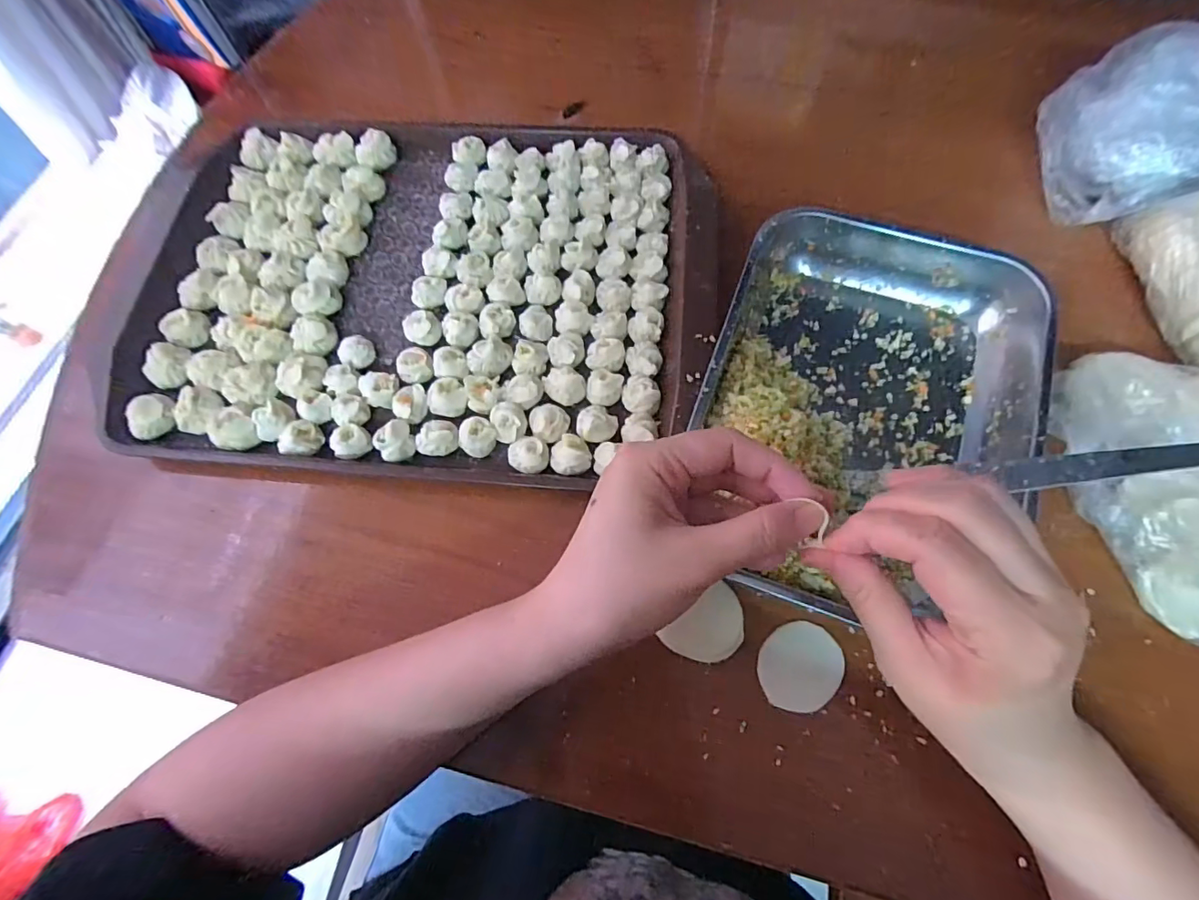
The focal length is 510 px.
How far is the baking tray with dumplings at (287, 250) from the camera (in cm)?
38.2
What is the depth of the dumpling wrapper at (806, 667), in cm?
28.7
